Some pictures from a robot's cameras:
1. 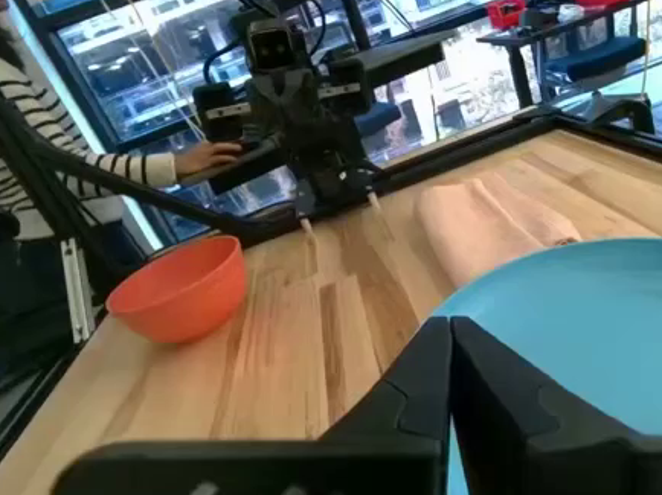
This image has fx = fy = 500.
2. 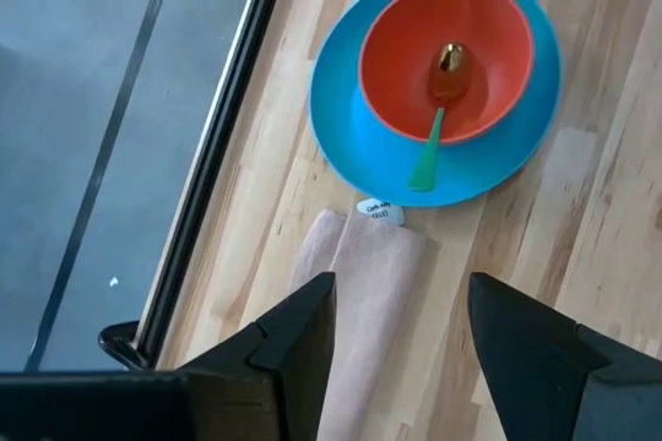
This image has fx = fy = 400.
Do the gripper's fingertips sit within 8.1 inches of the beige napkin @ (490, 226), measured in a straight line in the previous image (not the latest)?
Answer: no
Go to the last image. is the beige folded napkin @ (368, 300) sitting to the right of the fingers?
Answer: no
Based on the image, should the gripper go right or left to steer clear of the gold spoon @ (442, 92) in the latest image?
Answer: left
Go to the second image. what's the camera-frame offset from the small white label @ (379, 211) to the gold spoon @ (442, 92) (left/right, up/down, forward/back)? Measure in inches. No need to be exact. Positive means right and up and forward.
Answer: [+2, +5, -1]
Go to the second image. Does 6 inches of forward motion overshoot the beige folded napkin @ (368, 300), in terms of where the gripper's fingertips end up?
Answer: no
